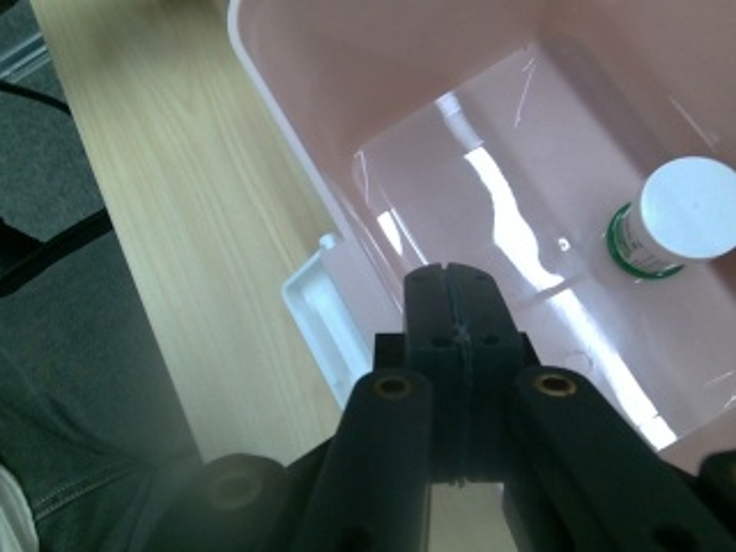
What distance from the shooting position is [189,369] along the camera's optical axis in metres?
0.275

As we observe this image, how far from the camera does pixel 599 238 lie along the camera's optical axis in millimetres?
238

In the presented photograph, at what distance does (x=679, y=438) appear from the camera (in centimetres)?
21.7

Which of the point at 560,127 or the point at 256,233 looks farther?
the point at 256,233

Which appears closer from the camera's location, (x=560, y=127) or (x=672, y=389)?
(x=672, y=389)

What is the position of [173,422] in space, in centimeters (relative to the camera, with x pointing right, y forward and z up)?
(-14.3, 38.0, -10.8)

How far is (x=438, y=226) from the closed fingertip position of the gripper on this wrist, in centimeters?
15.0

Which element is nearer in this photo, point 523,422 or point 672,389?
point 523,422

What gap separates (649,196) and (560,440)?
0.157 metres

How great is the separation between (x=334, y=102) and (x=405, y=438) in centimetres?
19.6

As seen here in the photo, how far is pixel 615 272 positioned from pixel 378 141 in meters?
0.139

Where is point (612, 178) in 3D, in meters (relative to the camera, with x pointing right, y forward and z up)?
(0.122, 0.241, 0.049)

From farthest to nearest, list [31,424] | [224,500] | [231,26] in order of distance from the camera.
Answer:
1. [31,424]
2. [231,26]
3. [224,500]

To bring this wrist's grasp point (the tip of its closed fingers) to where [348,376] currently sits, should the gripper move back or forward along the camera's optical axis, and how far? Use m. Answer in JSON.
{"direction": "forward", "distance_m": 0.038}

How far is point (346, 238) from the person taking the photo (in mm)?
132

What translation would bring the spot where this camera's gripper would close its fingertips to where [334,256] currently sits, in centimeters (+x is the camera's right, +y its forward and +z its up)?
(-2.5, 2.1, 1.2)

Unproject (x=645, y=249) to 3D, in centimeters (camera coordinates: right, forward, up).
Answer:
(11.4, 19.7, 1.1)

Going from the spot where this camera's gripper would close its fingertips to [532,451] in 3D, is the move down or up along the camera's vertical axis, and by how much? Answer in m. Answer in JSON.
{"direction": "down", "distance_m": 0.017}

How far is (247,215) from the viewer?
284 mm

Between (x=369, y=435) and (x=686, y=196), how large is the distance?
175mm

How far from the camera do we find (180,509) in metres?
0.056

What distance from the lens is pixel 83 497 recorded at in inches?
13.98

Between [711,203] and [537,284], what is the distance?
8.3cm

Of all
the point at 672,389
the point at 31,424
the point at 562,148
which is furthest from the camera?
the point at 31,424

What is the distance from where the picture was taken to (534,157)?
0.251 meters

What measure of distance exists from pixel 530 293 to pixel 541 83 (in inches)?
4.39

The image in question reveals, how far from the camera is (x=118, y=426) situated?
0.375 metres
